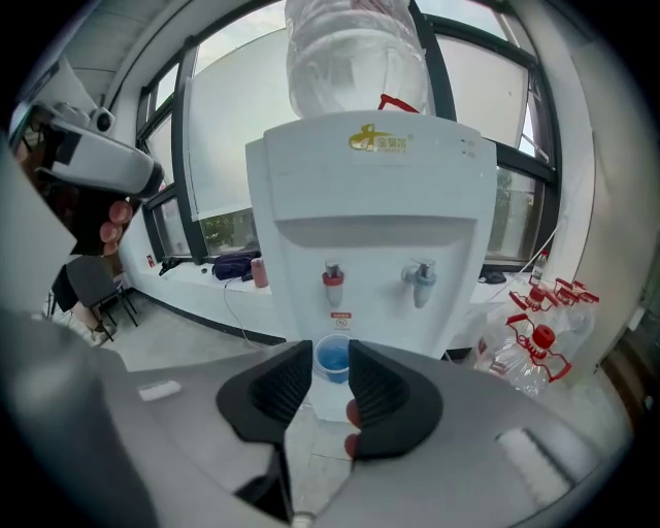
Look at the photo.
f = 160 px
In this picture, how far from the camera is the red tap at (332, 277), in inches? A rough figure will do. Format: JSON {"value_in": 7}
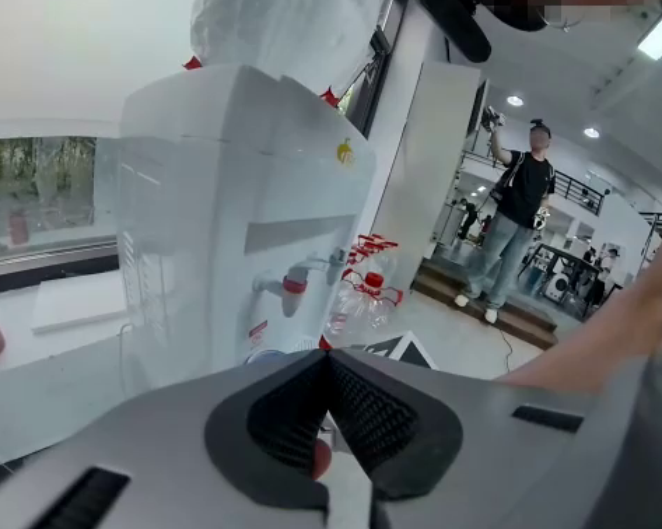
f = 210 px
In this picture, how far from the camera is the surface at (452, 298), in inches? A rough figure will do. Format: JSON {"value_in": 74}
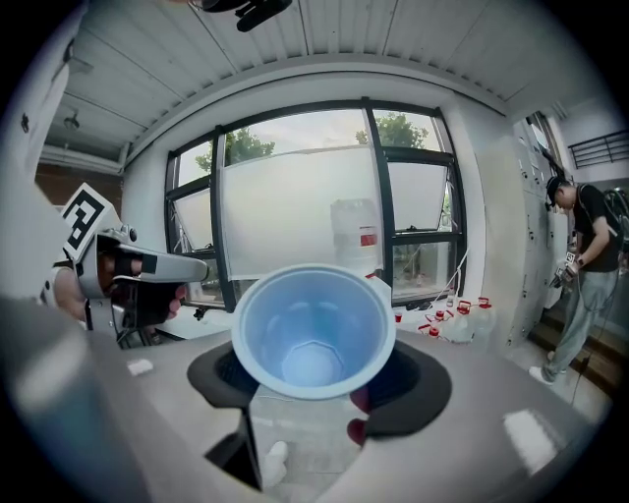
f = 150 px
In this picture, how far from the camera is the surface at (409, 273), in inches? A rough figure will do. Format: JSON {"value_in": 59}
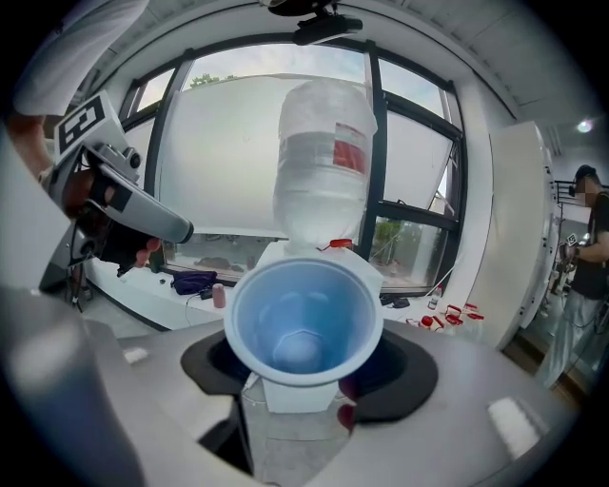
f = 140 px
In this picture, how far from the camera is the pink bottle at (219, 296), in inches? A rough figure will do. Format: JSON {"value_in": 29}
